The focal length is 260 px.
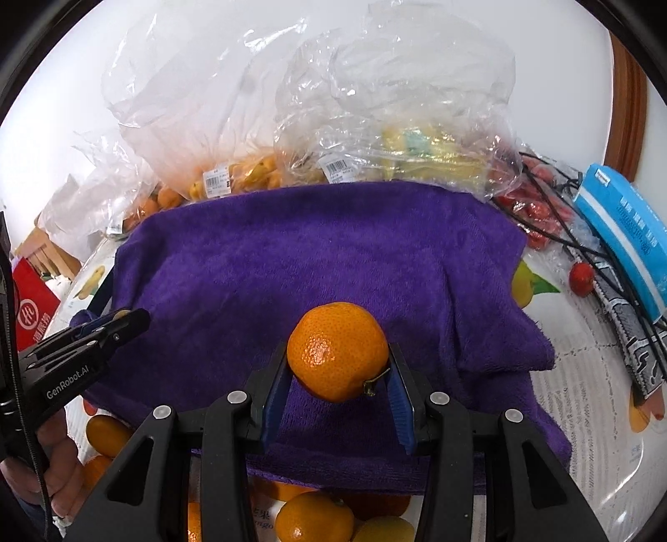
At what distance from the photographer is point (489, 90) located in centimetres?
11.1

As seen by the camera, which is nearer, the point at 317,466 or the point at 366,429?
the point at 317,466

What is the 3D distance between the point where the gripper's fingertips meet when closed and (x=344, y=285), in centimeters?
5.8

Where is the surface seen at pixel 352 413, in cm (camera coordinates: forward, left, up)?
(11.8, -0.7, -6.6)

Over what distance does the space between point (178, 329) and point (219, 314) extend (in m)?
0.038

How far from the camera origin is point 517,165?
0.448ft

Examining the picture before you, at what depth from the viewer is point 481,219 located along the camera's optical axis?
0.562 feet

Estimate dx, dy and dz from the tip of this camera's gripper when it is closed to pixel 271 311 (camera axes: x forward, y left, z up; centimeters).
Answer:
(3.9, 4.6, 1.8)

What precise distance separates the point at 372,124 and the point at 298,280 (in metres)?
0.141

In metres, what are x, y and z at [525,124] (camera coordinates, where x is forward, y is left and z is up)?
(0.259, -0.290, 0.246)

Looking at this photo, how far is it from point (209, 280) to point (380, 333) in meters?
0.161

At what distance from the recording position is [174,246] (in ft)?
0.783

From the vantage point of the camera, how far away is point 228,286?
19.0 cm

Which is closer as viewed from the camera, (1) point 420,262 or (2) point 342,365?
(2) point 342,365

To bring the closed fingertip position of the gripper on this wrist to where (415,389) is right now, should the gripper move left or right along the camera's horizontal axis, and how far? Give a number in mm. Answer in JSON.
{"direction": "right", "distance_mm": 25}

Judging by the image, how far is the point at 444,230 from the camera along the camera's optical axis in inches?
7.18

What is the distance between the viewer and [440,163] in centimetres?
17.7

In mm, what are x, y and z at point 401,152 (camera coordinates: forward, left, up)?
(187, -52, 108)

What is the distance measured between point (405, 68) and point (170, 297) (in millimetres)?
262

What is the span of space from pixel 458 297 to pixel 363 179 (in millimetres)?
135

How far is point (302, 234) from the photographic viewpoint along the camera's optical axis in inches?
8.65

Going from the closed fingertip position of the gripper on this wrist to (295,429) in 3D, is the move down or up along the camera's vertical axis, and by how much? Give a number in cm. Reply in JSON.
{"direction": "down", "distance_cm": 3.9}

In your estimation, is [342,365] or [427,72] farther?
[427,72]

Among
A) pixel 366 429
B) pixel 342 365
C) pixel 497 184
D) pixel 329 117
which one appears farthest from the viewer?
pixel 329 117

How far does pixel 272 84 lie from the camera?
0.177 meters

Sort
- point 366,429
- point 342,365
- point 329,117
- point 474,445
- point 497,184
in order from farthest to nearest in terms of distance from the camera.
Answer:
1. point 329,117
2. point 497,184
3. point 366,429
4. point 342,365
5. point 474,445

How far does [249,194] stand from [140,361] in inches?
6.92
